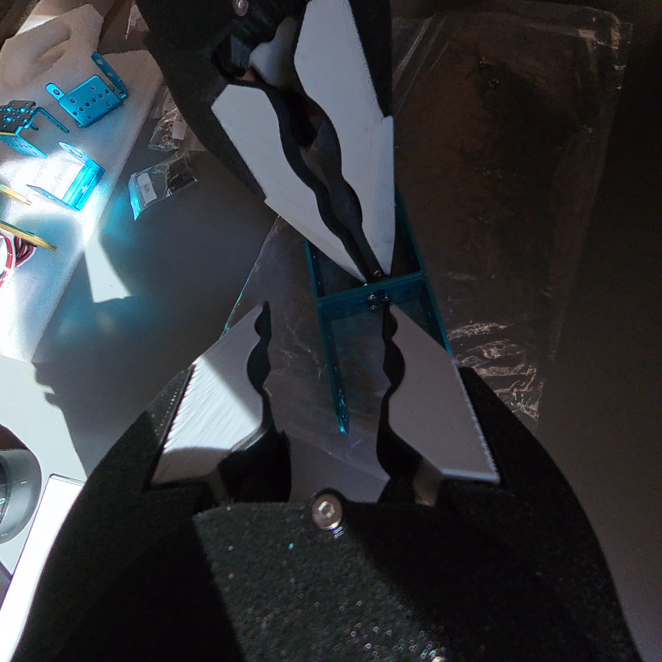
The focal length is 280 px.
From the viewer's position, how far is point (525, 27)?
0.613 feet

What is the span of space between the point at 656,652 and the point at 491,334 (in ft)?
0.423

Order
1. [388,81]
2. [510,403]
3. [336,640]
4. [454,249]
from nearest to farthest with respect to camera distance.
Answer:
1. [336,640]
2. [388,81]
3. [510,403]
4. [454,249]

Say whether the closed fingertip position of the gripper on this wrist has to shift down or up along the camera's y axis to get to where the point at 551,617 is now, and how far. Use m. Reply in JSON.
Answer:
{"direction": "down", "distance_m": 0.056}

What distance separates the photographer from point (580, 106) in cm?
16.4

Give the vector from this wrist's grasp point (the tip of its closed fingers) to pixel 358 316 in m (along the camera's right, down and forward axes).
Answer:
(0.016, 0.006, 0.009)

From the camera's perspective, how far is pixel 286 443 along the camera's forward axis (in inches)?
5.99

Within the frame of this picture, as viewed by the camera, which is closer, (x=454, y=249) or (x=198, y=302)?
(x=454, y=249)

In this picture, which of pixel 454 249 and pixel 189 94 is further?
pixel 454 249

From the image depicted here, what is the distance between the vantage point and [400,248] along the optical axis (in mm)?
159

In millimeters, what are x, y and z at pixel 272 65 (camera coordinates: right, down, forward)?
(-26, -115, 120)

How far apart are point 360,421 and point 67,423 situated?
0.646ft

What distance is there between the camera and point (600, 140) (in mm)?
156

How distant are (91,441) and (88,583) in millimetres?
178

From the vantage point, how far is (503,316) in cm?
14.5

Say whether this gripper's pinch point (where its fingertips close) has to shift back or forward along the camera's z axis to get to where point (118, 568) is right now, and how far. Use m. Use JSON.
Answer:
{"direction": "back", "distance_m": 0.105}

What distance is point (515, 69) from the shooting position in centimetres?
18.0

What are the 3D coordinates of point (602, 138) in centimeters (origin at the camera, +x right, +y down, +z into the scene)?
(15.3, -10.9, 15.7)

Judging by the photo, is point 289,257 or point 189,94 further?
point 289,257

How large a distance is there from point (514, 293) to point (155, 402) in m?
0.166

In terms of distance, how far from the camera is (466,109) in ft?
0.595

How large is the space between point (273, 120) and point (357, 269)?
7.1 cm

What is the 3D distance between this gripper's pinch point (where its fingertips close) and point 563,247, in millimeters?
127

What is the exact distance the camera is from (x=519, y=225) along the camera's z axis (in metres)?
0.155

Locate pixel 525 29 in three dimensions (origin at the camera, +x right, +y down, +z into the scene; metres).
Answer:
(0.131, -0.202, 0.186)

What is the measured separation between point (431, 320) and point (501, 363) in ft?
0.135

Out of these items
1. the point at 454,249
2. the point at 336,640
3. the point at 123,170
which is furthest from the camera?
the point at 123,170
